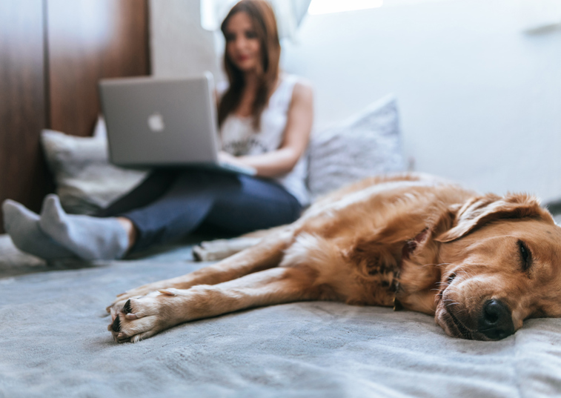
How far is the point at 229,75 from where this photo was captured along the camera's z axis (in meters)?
2.85

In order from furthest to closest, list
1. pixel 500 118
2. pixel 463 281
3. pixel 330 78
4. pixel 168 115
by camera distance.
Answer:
1. pixel 330 78
2. pixel 500 118
3. pixel 168 115
4. pixel 463 281

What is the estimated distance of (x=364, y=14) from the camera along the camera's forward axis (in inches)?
115

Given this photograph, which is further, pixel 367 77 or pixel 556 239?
pixel 367 77

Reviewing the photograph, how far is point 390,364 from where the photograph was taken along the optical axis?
759mm

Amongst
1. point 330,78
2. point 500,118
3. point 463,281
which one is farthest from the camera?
point 330,78

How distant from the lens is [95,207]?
2508mm

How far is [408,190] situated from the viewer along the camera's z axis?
56.4 inches

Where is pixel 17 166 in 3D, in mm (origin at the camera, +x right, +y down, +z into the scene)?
(-1616, -200, 2559)

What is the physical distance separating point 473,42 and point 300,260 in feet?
6.88

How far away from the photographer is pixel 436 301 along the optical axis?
1.09 m

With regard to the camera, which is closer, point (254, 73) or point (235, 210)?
point (235, 210)

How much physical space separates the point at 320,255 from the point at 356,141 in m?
1.47

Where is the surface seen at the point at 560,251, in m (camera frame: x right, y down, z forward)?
(0.68, 0.13, 1.01)

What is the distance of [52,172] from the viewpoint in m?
2.65

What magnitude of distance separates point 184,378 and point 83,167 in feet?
7.28

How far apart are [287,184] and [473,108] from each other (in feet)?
4.16

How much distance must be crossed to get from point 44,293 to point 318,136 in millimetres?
1919

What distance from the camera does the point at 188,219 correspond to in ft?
6.30

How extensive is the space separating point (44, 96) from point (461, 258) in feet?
9.06

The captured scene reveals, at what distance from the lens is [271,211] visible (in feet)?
7.32

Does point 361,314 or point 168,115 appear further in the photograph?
point 168,115

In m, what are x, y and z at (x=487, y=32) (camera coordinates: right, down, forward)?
(1.29, -1.03, 2.60)
